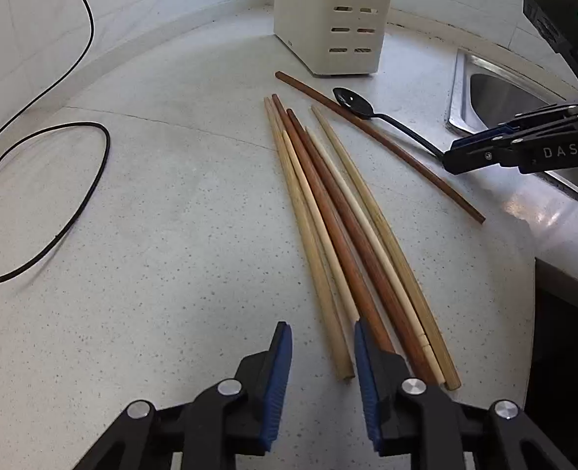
Find the depth of the cream slotted utensil holder at x=335, y=2. (in m) Tell me briefly. -> The depth is 0.225 meters.
How much extra depth does the point at x=314, y=96 have over the point at x=378, y=187? (in m) Tell me briefly. -> That's about 0.071 meters.
Is distance camera to the point at x=326, y=106 smaller than 0.2 meters? -> nope
Say how far the cream slotted utensil holder at x=335, y=2 is from the point at x=396, y=114. (in m) Tell me briefly. -> Just about 0.129 meters.
Tell me how far it is between the point at x=102, y=205 and the point at x=326, y=106. (in m) Tell me briefly. -> About 0.205 meters apart.
between the point at x=396, y=114 and the point at x=81, y=378 which is further from camera
Tell me briefly. -> The point at x=396, y=114.
what is distance of the point at x=102, y=205 to the camera
(in m) Tell me briefly. -> The point at x=102, y=205 sits about 0.192 meters away.
